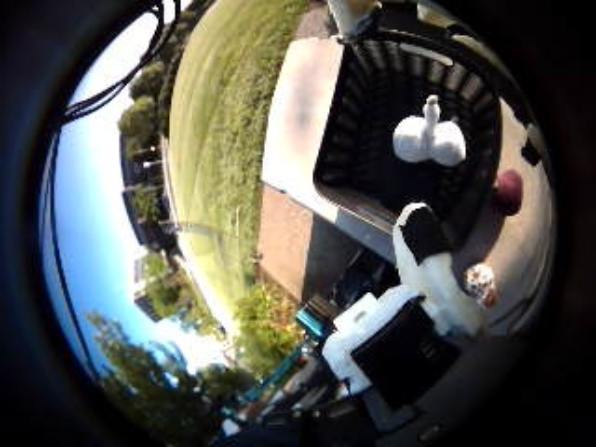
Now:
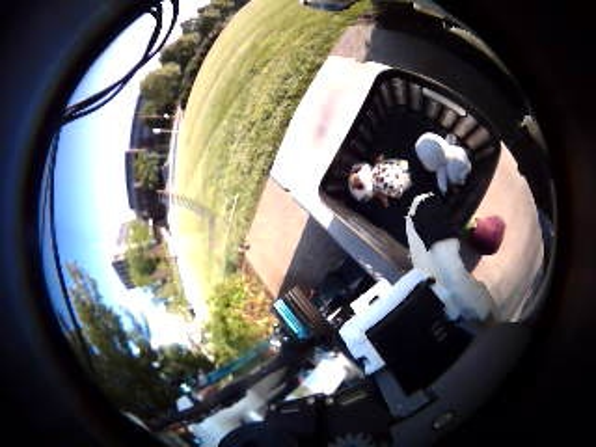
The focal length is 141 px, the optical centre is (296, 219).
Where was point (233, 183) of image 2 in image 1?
[232, 196]
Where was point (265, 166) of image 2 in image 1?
[258, 172]
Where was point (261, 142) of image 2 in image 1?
[248, 149]
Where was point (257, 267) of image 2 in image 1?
[275, 273]
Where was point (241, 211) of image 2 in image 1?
[245, 222]
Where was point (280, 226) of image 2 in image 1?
[287, 228]
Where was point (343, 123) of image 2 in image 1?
[322, 104]
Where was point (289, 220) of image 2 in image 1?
[294, 221]
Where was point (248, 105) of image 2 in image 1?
[226, 116]
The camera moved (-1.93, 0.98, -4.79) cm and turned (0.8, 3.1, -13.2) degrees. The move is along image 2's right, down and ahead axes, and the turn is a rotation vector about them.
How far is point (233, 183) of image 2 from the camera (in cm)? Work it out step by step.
Same point in image 1: (232, 196)
Lens distortion: small
Corrected for the turn = (232, 196) rotated by (-0.8, -3.1, 13.2) degrees = (230, 182)
Shift in x = 230 − 233 = -3 px, too small to triangulate
Depth by eye ≈ 195.1 cm
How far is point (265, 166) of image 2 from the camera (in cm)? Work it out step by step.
Same point in image 1: (258, 172)
Lens distortion: small
Corrected for the turn = (258, 172) rotated by (-0.8, -3.1, 13.2) degrees = (262, 165)
Shift in x = 262 − 265 = -3 px, too small to triangulate
Depth by eye ≈ 144.4 cm
